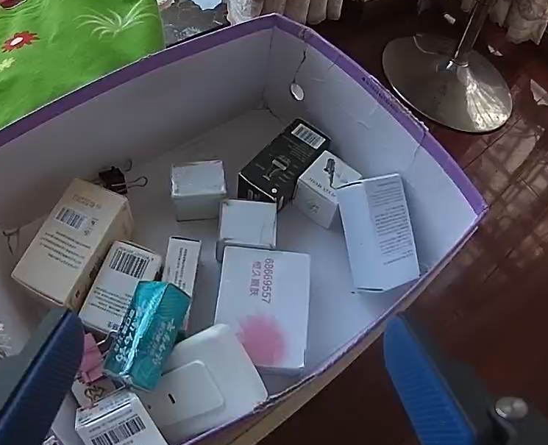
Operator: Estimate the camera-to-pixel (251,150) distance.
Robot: 42.5 centimeters
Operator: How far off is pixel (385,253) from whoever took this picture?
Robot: 33.3 centimeters
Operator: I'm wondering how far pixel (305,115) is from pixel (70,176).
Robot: 21.7 centimeters
